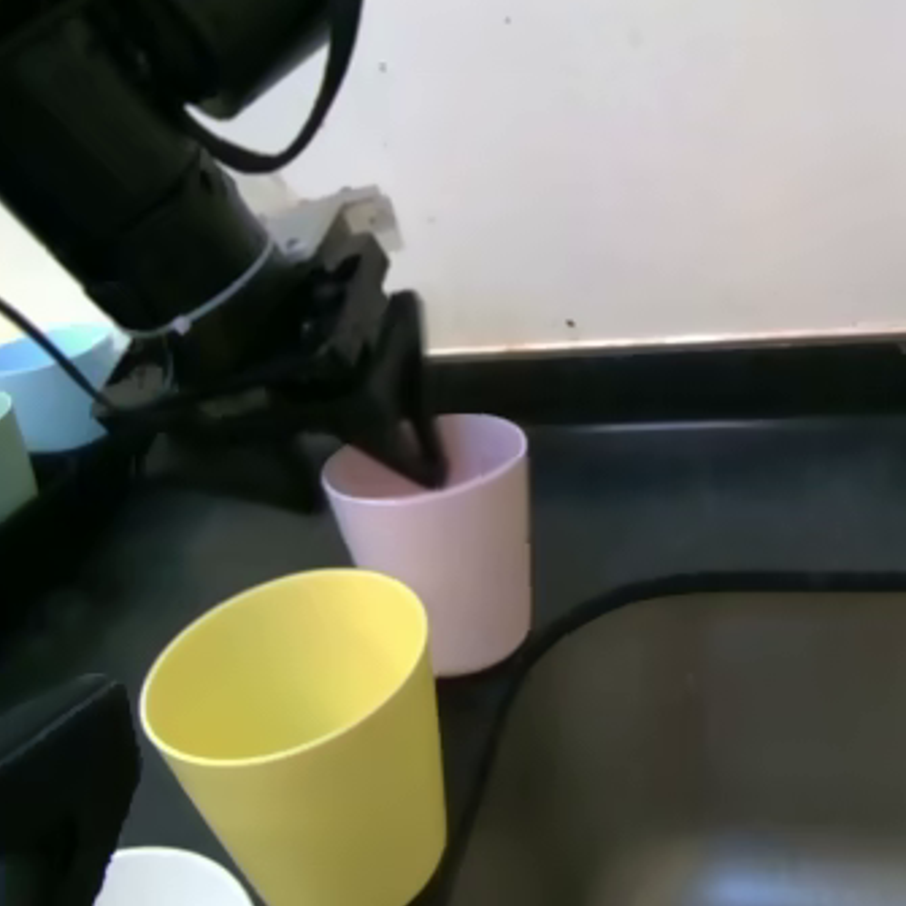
**In the left-right direction, how far is the pink cup near <447, 547> from the fingers in inches?**
Left: 1.7 inches

**After going 12 inches forward, am I still short of the pink cup near <447, 547>?**
No

